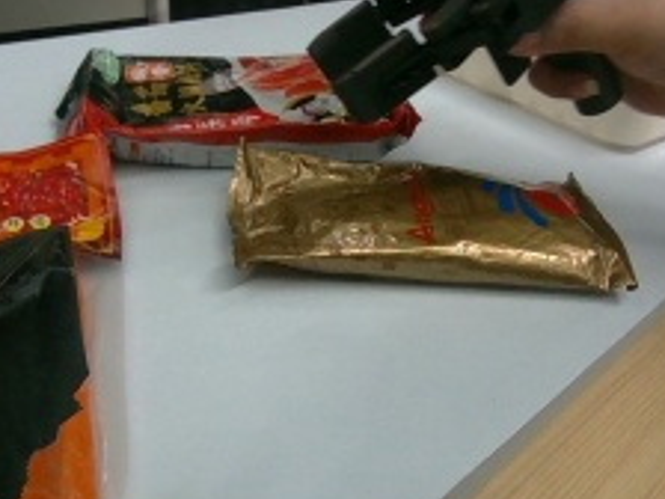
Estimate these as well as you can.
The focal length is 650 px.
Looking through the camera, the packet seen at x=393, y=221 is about 30.1 centimeters away.
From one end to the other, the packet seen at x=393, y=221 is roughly 18.9 centimeters.
